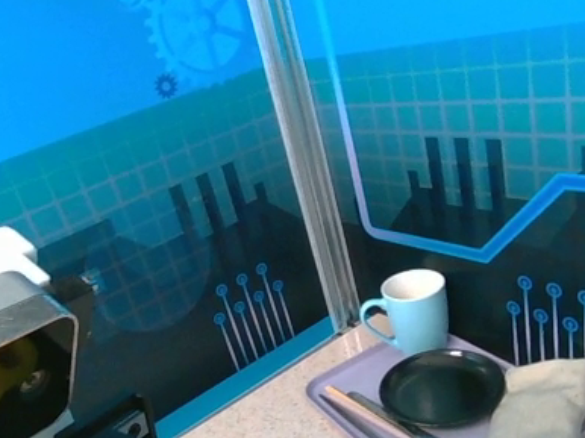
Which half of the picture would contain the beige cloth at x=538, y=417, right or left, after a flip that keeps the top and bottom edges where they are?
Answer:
left
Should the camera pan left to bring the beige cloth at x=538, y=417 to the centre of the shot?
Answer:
no
